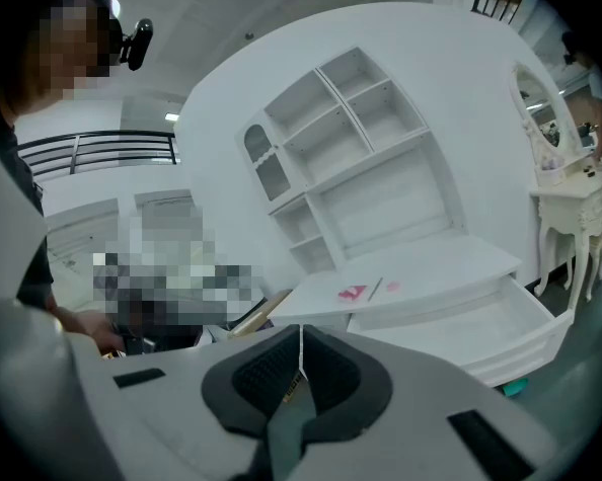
- How far is the spot at pixel column 201, row 187 beyond the spot at pixel column 280, row 201 as seen from the camera? [metres] Leave out the unit.
= 0.836
- Taking depth into account, what's the distance between the spot at pixel column 280, row 201 and the spot at pixel column 272, row 220? [metres] Leave out the unit.
= 0.150
- Which sits closer to the camera, the spot at pixel column 214, row 128 or the spot at pixel column 348, row 251, in this frame?
= spot at pixel column 348, row 251
- If I'm looking through this camera, how far away is the spot at pixel column 272, row 220? [metres] Leave out the unit.
= 0.997
- Checking: how far is the spot at pixel column 250, row 153 from my camera right now? [metres] Leave out the unit.
= 0.943
- From the spot at pixel column 348, row 251, how far is the spot at pixel column 201, row 187? [metres] Leave out the unit.
= 1.942
- What is the depth value of the spot at pixel column 270, row 184? [metres] Leave out the unit.
= 0.932
